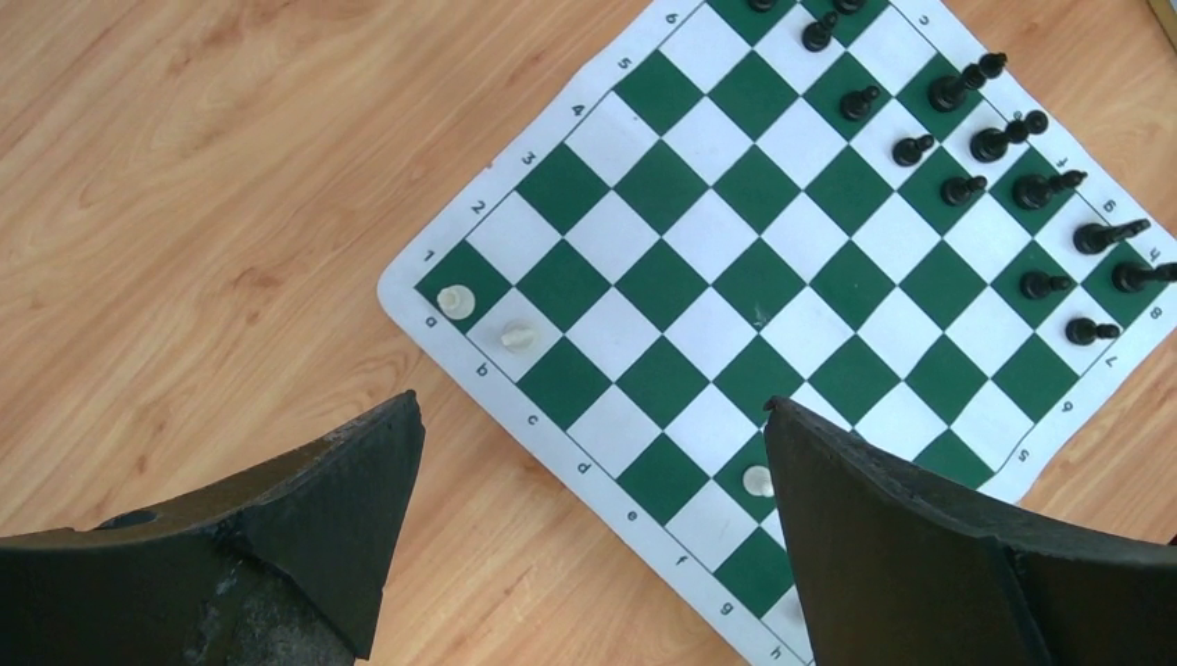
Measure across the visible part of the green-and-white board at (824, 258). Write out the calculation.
Real span ≈ 33.3 cm
Edge pixels: (584, 501), (1007, 74)
Span in the image = √((1007 - 584)² + (501 - 74)²) = 601 px
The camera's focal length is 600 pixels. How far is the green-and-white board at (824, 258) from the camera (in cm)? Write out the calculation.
Distance = focal length × real span / span in the image = 600 × 33.3 / 601 = 33.2 cm
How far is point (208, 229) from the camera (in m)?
0.32
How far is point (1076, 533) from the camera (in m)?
0.07
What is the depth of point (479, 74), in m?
0.32
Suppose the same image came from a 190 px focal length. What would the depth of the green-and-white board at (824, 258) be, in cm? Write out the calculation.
Distance = focal length × real span / span in the image = 190 × 33.3 / 601 = 10.5 cm
